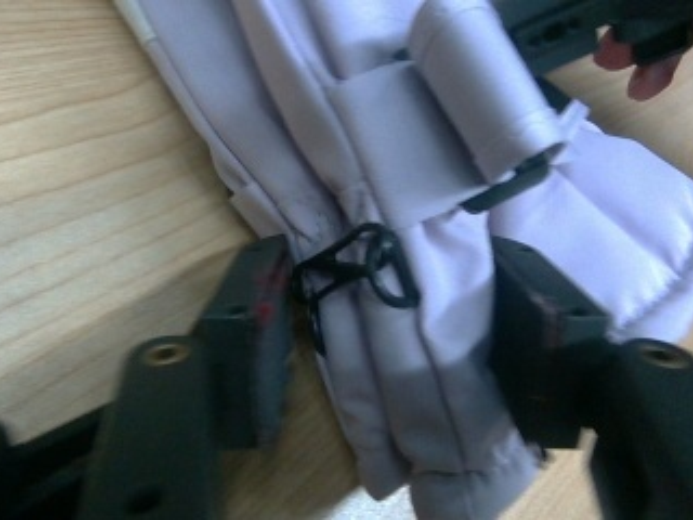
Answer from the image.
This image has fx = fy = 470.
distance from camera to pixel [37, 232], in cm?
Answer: 9.4 centimetres.
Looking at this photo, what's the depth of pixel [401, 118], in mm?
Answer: 86 millimetres.
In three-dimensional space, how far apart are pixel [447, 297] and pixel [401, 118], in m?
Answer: 0.034 metres.
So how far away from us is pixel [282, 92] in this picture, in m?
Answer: 0.095 metres.
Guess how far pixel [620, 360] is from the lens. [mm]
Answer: 66 millimetres.
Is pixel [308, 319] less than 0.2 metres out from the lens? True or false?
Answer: True.
